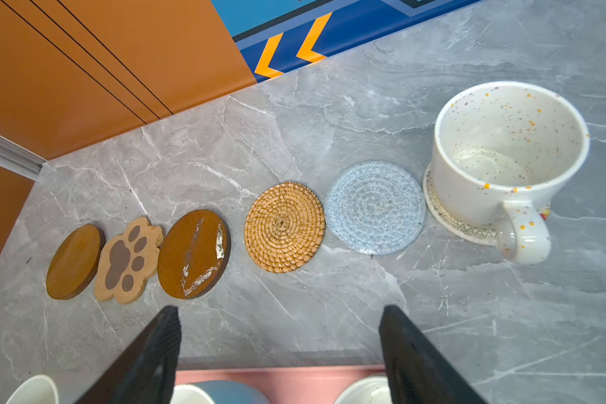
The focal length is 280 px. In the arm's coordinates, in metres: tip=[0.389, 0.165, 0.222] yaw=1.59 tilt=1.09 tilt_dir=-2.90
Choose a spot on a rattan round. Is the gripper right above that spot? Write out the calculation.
Rattan round: at (284, 226)
Where the gripper would land: (369, 341)
Gap right in the image ≈ -0.082 m
Gap up in the image ≈ 0.116 m
Image right, in the arm's axes = (cos(yaw), sin(yaw)) = (cos(1.59), sin(1.59)) = (-0.019, 1.000)
Image up, in the arm's axes = (-sin(yaw), cos(yaw)) = (-1.000, -0.019)
Move = gap right * image right + gap up * image up = -0.082 * (-0.019, 1.000) + 0.116 * (-1.000, -0.019) = (-0.114, -0.084) m
Target = tip + move = (0.389, 0.165) + (-0.114, -0.084) = (0.275, 0.081) m
Distance to move = sqrt((-0.114)^2 + (-0.084)^2) = 0.142 m
Lined up (within 0.02 m)? 0.142 >= 0.02, so no
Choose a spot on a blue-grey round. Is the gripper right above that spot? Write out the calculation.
Blue-grey round: at (374, 207)
Where the gripper would land: (369, 341)
Gap right in the image ≈ 0.027 m
Gap up in the image ≈ 0.119 m
Image right, in the arm's axes = (cos(yaw), sin(yaw)) = (cos(1.59), sin(1.59)) = (-0.019, 1.000)
Image up, in the arm's axes = (-sin(yaw), cos(yaw)) = (-1.000, -0.019)
Move = gap right * image right + gap up * image up = 0.027 * (-0.019, 1.000) + 0.119 * (-1.000, -0.019) = (-0.120, 0.025) m
Target = tip + move = (0.389, 0.165) + (-0.120, 0.025) = (0.269, 0.190) m
Distance to move = sqrt((-0.120)^2 + 0.025^2) = 0.123 m
Lined up (within 0.02 m)? 0.123 >= 0.02, so no
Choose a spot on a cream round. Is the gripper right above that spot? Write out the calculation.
Cream round: at (449, 222)
Where the gripper would land: (369, 341)
Gap right in the image ≈ 0.095 m
Gap up in the image ≈ 0.092 m
Image right, in the arm's axes = (cos(yaw), sin(yaw)) = (cos(1.59), sin(1.59)) = (-0.019, 1.000)
Image up, in the arm's axes = (-sin(yaw), cos(yaw)) = (-1.000, -0.019)
Move = gap right * image right + gap up * image up = 0.095 * (-0.019, 1.000) + 0.092 * (-1.000, -0.019) = (-0.094, 0.093) m
Target = tip + move = (0.389, 0.165) + (-0.094, 0.093) = (0.295, 0.258) m
Distance to move = sqrt((-0.094)^2 + 0.093^2) = 0.132 m
Lined up (within 0.02 m)? 0.132 >= 0.02, so no
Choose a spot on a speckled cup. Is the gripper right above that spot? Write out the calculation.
Speckled cup: at (508, 162)
Where the gripper would land: (369, 341)
Gap right in the image ≈ 0.160 m
Gap up in the image ≈ 0.136 m
Image right, in the arm's axes = (cos(yaw), sin(yaw)) = (cos(1.59), sin(1.59)) = (-0.019, 1.000)
Image up, in the arm's axes = (-sin(yaw), cos(yaw)) = (-1.000, -0.019)
Move = gap right * image right + gap up * image up = 0.160 * (-0.019, 1.000) + 0.136 * (-1.000, -0.019) = (-0.139, 0.157) m
Target = tip + move = (0.389, 0.165) + (-0.139, 0.157) = (0.250, 0.322) m
Distance to move = sqrt((-0.139)^2 + 0.157^2) = 0.210 m
Lined up (within 0.02 m)? 0.210 >= 0.02, so no
